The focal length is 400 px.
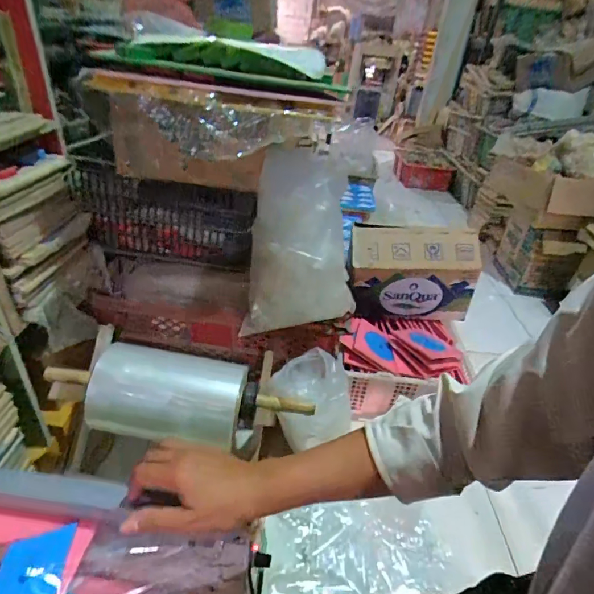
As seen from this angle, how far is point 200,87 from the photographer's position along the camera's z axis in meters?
0.59

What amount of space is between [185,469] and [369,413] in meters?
0.80

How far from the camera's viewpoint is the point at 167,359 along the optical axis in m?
0.79

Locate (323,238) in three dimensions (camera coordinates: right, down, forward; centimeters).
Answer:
(5.5, -12.2, 83.1)

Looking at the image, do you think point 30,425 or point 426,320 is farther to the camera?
point 426,320

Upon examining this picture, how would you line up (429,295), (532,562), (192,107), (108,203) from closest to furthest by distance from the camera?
(192,107)
(532,562)
(108,203)
(429,295)

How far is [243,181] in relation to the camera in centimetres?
78.0

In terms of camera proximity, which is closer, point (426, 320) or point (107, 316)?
point (107, 316)

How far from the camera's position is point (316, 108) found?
64.7 centimetres

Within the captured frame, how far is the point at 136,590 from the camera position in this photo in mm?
414

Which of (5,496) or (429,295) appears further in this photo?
(429,295)

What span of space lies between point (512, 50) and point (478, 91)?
0.25 meters

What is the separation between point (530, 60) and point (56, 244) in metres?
2.41

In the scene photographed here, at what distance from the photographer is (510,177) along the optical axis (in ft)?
4.97

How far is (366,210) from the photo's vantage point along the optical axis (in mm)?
2057

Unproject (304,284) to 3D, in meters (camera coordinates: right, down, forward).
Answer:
(0.016, -0.026, 0.818)

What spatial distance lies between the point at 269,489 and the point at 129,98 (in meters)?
0.58

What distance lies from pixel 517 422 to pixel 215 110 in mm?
574

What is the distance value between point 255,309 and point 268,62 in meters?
0.45

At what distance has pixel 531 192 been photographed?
56.70 inches

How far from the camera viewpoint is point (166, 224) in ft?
3.10

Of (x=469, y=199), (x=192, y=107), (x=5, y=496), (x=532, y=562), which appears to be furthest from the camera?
(x=469, y=199)

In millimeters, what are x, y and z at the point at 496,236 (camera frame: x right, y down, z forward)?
(1039, -313, 2081)
